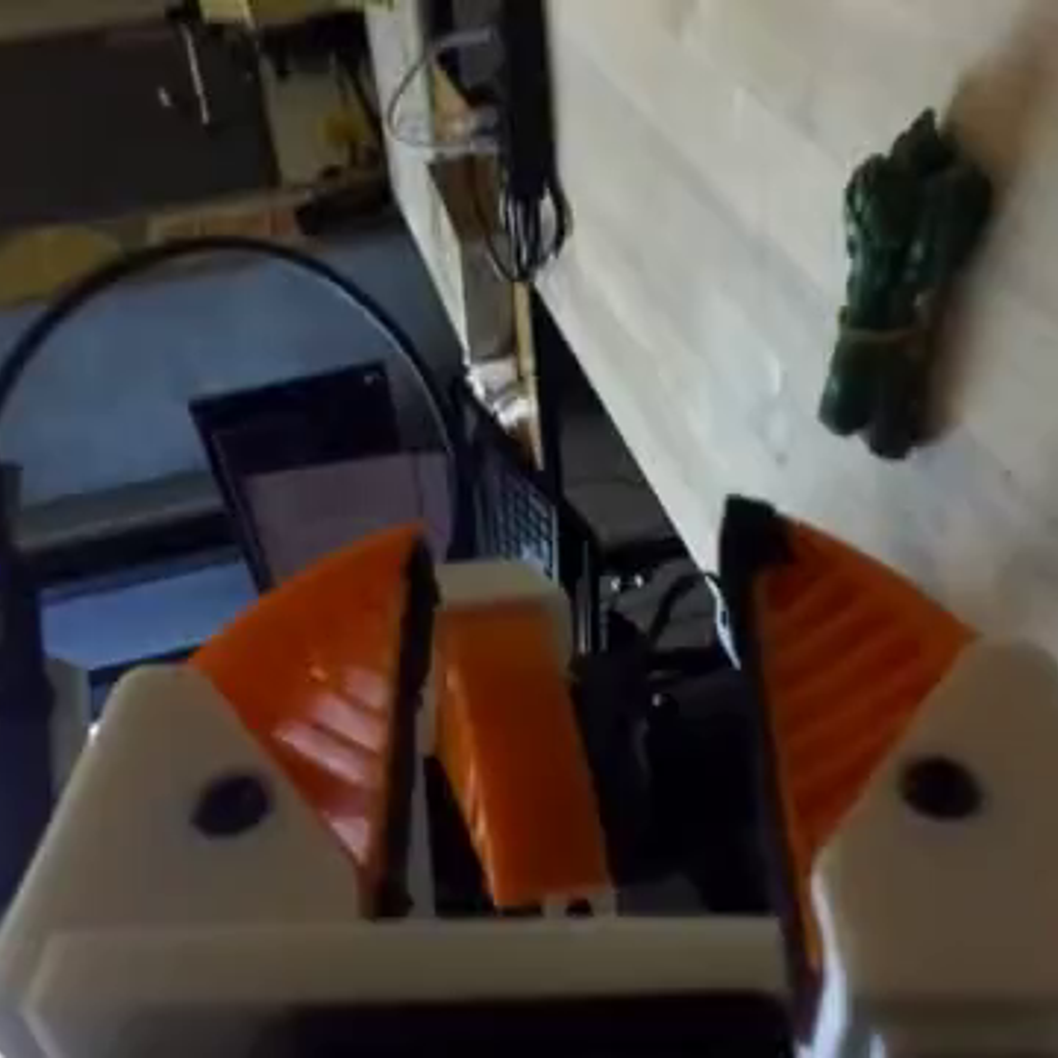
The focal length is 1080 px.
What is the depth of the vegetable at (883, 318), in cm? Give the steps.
Physical span: about 9.5 cm
Opposite edges: (851, 433), (939, 125)
Apparent span = sqrt((939 - 851)^2 + (433 - 125)^2) = 320 px
Depth = focal length * physical span / apparent span = 1080 * 9.5 / 320 = 32.1 cm
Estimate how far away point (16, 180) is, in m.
4.370
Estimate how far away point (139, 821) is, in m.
0.120
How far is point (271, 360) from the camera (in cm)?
333.8
